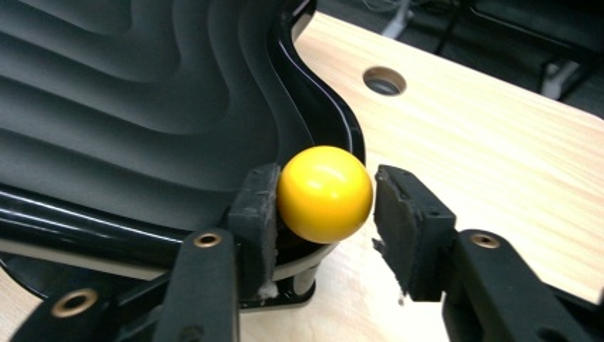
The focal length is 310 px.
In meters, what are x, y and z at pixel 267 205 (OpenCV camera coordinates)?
(-0.009, 0.009, 0.079)

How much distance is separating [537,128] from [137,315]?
396mm

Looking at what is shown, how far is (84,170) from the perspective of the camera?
121 mm

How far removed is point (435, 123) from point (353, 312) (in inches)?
8.19

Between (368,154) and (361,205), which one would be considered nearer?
(361,205)

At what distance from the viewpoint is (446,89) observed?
1.151 feet

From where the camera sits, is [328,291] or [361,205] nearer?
[361,205]

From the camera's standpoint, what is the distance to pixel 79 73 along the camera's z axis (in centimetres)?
14.1

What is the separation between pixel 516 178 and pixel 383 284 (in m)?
0.172

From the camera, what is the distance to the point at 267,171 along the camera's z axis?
0.099 m

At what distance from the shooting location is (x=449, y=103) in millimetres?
337

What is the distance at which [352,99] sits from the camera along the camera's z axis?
326mm

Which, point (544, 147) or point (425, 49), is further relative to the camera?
point (425, 49)

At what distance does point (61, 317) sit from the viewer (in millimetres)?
53

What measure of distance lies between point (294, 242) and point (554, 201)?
27.9 centimetres

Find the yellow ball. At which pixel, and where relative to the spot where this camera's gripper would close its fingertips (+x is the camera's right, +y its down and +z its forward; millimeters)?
(325,193), offset (-2, 0, -20)

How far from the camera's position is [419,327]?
0.677ft

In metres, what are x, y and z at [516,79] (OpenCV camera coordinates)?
(0.990, -0.420, 1.413)
